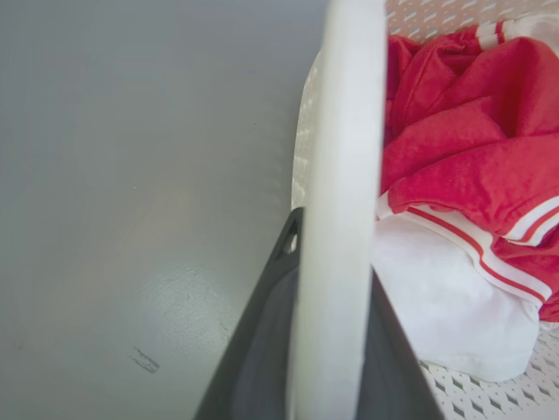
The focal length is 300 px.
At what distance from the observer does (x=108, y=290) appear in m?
0.197

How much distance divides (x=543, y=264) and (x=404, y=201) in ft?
0.304

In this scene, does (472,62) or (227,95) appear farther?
(227,95)

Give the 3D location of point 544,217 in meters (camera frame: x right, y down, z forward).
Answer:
(0.123, 0.004, 0.123)

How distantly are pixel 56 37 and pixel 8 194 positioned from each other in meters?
0.093

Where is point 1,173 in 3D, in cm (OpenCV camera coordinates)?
(-15.7, -2.0, 17.3)

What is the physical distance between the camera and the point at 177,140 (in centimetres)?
18.6

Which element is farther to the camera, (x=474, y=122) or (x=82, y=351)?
(x=82, y=351)

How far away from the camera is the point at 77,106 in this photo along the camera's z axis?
173mm

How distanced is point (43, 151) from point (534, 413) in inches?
11.83

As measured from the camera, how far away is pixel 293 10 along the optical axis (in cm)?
17.9

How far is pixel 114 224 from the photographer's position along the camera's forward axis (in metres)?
0.191

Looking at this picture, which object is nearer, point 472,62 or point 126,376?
point 472,62

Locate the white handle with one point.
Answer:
(340,204)

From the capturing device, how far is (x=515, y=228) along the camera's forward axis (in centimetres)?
12.1

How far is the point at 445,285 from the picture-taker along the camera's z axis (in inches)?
5.90

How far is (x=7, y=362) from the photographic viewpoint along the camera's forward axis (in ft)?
0.640

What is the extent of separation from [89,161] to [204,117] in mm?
72
